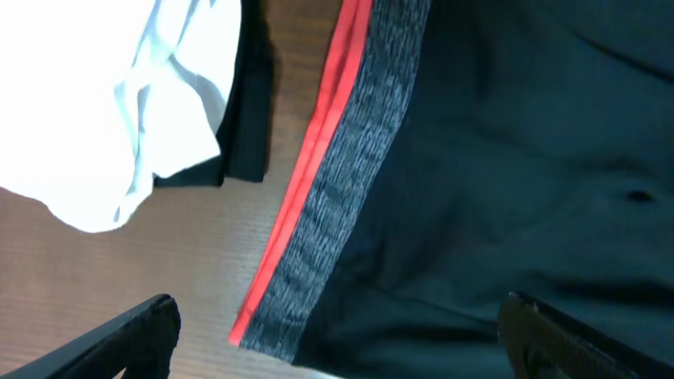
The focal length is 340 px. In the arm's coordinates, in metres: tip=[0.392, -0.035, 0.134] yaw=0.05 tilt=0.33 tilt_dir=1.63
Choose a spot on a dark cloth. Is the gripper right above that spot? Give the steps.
Dark cloth: at (242, 136)
Going straight down, the gripper lands at: (339, 212)
Error right in the picture: about -0.060 m
Error up in the picture: about 0.051 m
Picture right, in the arm's axes = (cos(yaw), sin(yaw)) = (cos(0.05), sin(0.05)) = (0.999, 0.050)
Picture up, in the arm's axes = (-sin(yaw), cos(yaw)) = (-0.050, 0.999)
Move = error right * picture right + error up * picture up = -0.060 * (0.999, 0.050) + 0.051 * (-0.050, 0.999) = (-0.062, 0.048) m
Goal = tip + move = (0.392, -0.035) + (-0.062, 0.048) = (0.330, 0.013) m
Distance to move = sqrt((-0.062)^2 + 0.048^2) = 0.078 m
Lined up (within 0.02 m)? 0.078 >= 0.02, so no
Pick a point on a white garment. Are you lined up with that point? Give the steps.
White garment: at (101, 57)
Going straight down, the gripper lands at: (339, 212)
Error right in the picture: about -0.103 m
Error up in the picture: about 0.082 m
Picture right, in the arm's axes = (cos(yaw), sin(yaw)) = (cos(0.05), sin(0.05)) = (0.999, 0.050)
Picture up, in the arm's axes = (-sin(yaw), cos(yaw)) = (-0.050, 0.999)
Move = error right * picture right + error up * picture up = -0.103 * (0.999, 0.050) + 0.082 * (-0.050, 0.999) = (-0.107, 0.077) m
Goal = tip + move = (0.392, -0.035) + (-0.107, 0.077) = (0.285, 0.042) m
Distance to move = sqrt((-0.107)^2 + 0.077^2) = 0.132 m
Lined up (within 0.02 m)? 0.132 >= 0.02, so no
